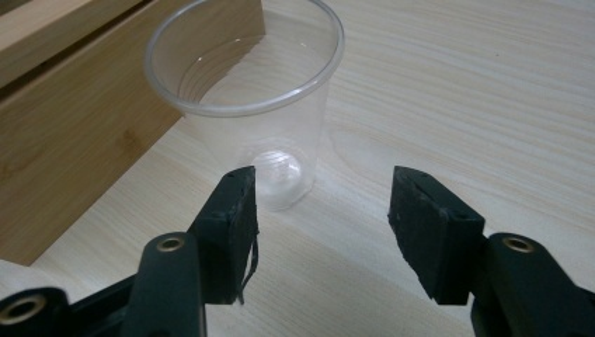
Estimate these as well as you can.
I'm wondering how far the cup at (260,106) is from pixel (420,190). 50 mm
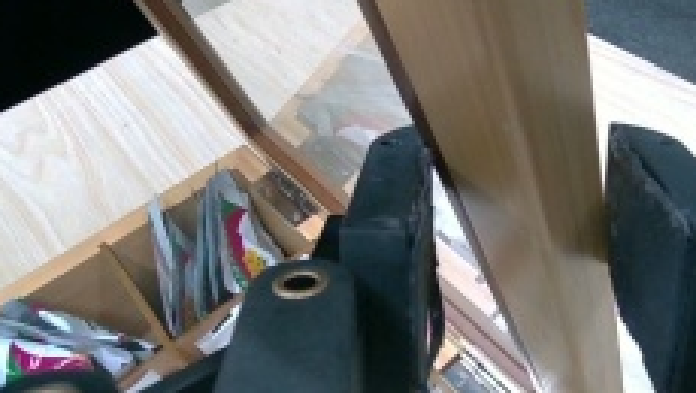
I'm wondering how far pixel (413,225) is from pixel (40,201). 436 mm
